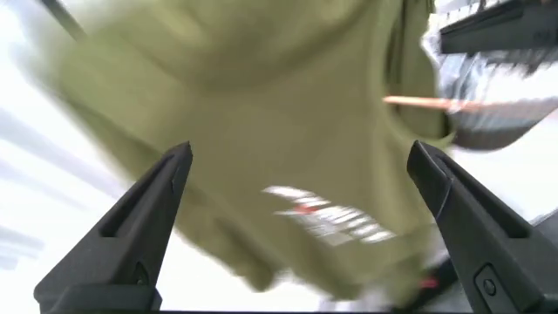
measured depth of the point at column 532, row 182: 103 centimeters.
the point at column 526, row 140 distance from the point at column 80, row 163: 190 centimeters.
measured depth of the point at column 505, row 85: 84 centimeters.
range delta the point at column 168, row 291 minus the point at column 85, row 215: -22 centimeters.
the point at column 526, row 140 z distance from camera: 111 centimeters.
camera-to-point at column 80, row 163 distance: 129 centimeters.
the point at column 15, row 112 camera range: 103 centimeters.
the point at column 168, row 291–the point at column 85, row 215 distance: 63 centimeters.
